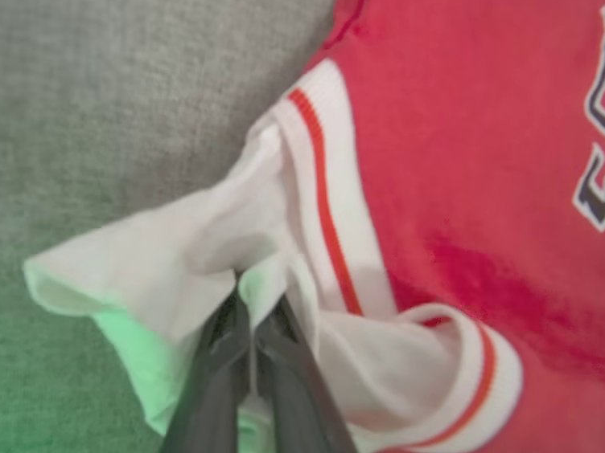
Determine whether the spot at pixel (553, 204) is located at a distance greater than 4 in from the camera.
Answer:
yes
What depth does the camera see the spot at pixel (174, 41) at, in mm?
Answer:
76 mm
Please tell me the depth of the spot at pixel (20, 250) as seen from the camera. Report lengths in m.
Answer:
0.068 m
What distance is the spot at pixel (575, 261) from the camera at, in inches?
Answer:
6.2 in
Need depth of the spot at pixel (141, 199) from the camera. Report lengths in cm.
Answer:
7.8 cm
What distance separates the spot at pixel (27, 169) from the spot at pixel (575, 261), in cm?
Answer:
17.8 cm
